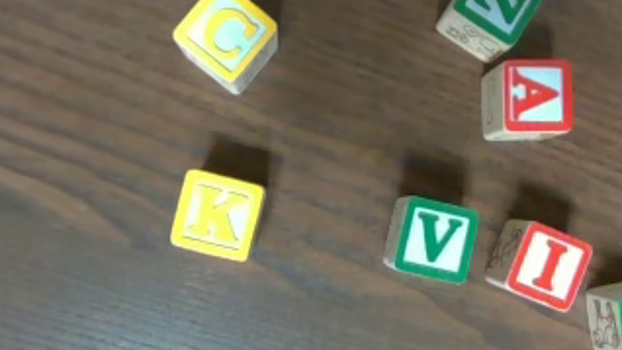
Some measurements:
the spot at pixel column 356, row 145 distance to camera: 28.0 centimetres
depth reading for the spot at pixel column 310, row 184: 27.8 centimetres
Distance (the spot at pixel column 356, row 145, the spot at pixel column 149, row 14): 10.4 centimetres
